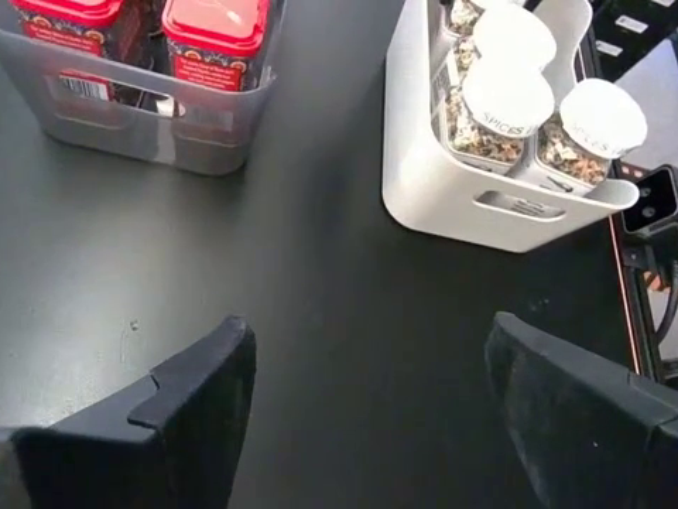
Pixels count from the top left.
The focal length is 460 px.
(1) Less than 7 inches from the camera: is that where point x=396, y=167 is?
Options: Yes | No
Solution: No
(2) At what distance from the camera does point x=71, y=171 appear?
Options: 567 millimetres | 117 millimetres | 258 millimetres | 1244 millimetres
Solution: 258 millimetres
